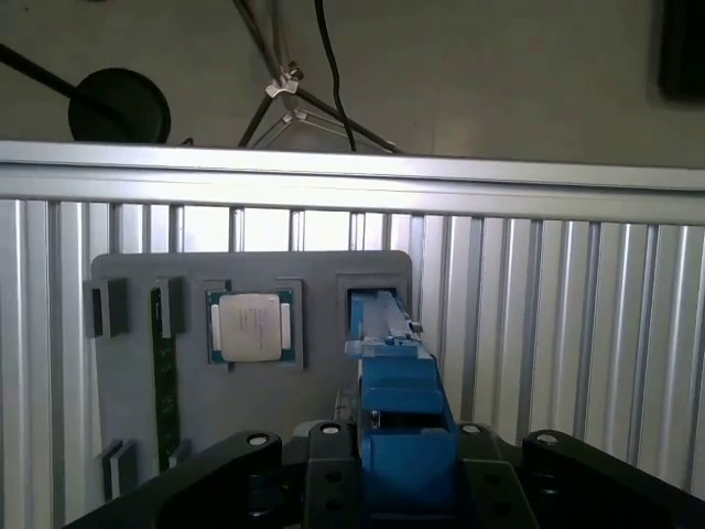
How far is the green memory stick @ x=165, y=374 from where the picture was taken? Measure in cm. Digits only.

26.6

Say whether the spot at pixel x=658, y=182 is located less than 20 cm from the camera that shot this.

no

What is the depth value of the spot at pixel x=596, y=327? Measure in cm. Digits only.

29.5

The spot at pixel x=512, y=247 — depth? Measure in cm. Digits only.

29.0

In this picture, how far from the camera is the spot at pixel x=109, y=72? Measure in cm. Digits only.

103.9

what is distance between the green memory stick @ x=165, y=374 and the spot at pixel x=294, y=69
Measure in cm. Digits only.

61.8

